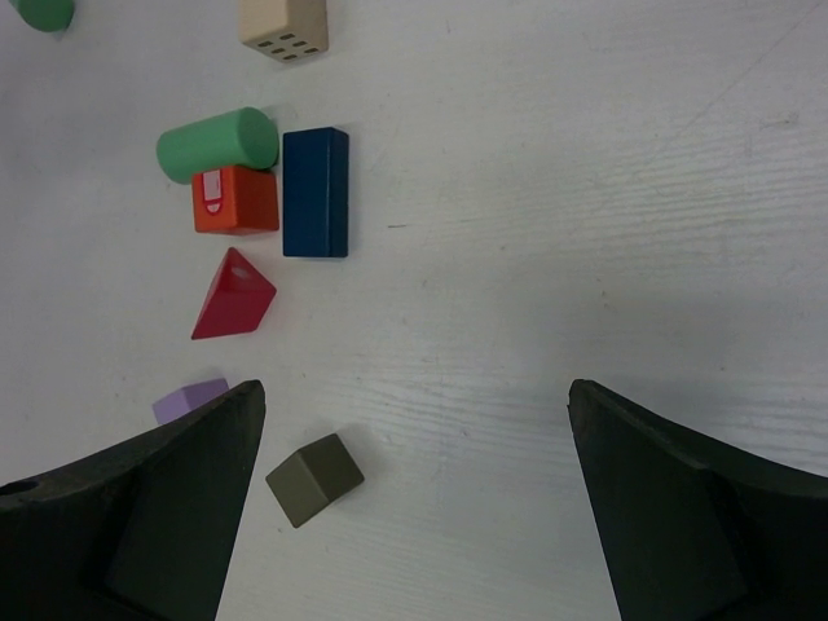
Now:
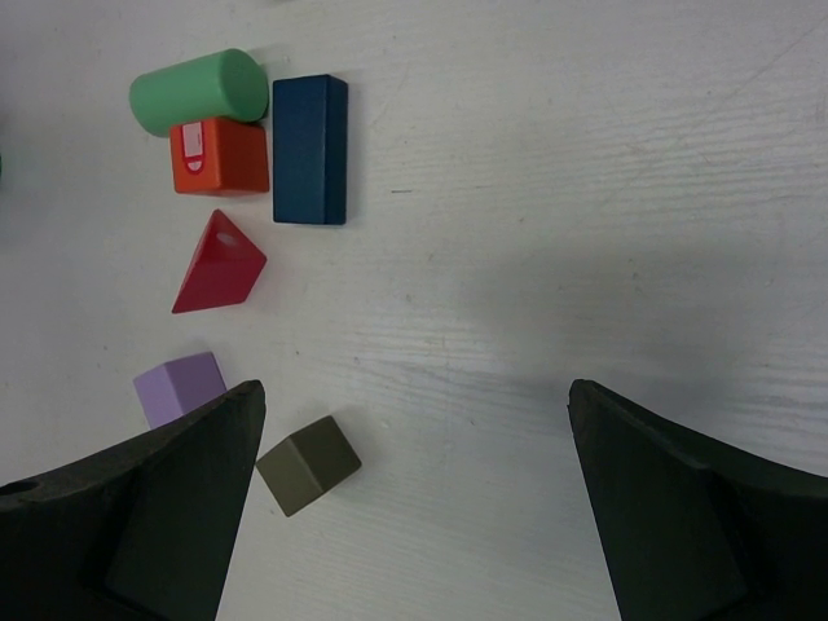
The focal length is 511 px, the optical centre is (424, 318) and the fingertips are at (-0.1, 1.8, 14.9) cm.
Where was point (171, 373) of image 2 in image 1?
[188, 397]
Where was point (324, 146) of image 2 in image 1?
[328, 188]
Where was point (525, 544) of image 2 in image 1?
[521, 548]
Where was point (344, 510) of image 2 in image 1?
[348, 524]
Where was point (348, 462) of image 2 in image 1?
[352, 476]
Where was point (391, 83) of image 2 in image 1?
[386, 133]
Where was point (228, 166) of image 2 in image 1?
[243, 207]
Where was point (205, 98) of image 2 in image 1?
[223, 150]
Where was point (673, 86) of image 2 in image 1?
[626, 130]
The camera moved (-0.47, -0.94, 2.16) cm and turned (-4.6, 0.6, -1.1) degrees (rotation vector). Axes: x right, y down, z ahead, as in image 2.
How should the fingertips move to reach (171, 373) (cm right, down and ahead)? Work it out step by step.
Match in image 1: (188, 397)
Lens distortion: small
Corrected for the turn = (188, 397) rotated by (4.6, -0.6, 1.1) degrees = (183, 351)
Parallax in y = 351 − 373 = -22 px
Pixels from centre = 351 − 318 = 33 px
Depth = (focal length × move down − pixels from centre × move ahead) ÷ parallax = (511 × (-0.94) − 33 × 2.16) ÷ (-22) = (-480.34 − 71.28) ÷ (-22) = -551.62 ÷ (-22) = 25.1 cm
Right of the camera = (x − centre x) × depth ÷ focal length = (171 − 424) × 25.1 ÷ 511 = -12.4 cm
Down from the camera = (y − centre y) × depth ÷ focal length = (373 − 318) × 25.1 ÷ 511 = 2.7 cm
From the fingertips = (right, down, depth) − fingertips = (-12.4, 2.7, 25.1) − (-0.1, 1.8, 14.9) = (-12.3, 0.9, 10.2) cm
Between the fingers? no
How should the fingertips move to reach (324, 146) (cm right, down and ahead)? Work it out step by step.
Match in image 1: (328, 188)
Lens distortion: small
Corrected for the turn = (328, 188) rotated by (4.6, -0.6, 1.1) degrees = (323, 141)
Parallax in y = 141 − 146 = -5 px, too small to triangulate
Depth ≈ 20.2 cm
Right of the camera = (x − centre x) × depth ÷ focal length = (324 − 424) × 20.2 ÷ 511 = -4.0 cm
Down from the camera = (y − centre y) × depth ÷ focal length = (146 − 318) × 20.2 ÷ 511 = -6.8 cm
From the fingertips = (right, down, depth) − fingertips = (-4.0, -6.8, 20.2) − (-0.1, 1.8, 14.9) = (-3.9, -8.6, 5.3) cm
Between the fingers? no
